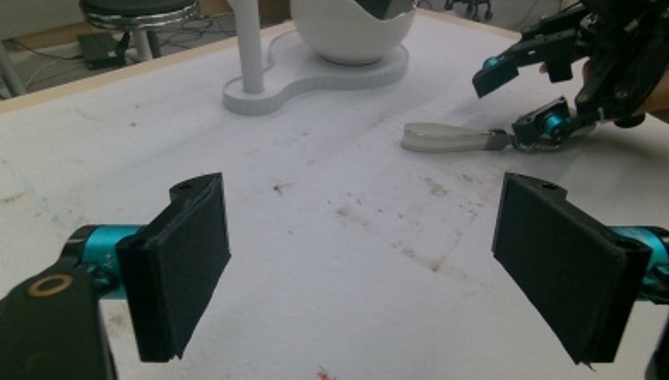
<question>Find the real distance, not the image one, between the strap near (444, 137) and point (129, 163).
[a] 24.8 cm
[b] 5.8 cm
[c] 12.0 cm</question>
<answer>a</answer>
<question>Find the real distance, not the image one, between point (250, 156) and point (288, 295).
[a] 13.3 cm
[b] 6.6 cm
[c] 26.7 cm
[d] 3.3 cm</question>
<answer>a</answer>
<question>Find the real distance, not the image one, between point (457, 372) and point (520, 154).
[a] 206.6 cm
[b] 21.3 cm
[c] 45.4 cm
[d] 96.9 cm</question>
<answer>b</answer>
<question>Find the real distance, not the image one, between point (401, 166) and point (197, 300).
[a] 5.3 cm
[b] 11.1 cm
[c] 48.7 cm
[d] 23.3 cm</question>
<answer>d</answer>
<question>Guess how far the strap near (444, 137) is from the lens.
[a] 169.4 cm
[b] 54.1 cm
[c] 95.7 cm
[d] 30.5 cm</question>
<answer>d</answer>
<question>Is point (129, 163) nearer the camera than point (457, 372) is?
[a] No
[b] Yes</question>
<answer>a</answer>
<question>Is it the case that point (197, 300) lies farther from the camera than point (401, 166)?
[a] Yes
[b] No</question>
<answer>b</answer>
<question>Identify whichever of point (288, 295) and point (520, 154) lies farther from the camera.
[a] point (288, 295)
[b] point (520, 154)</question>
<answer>b</answer>
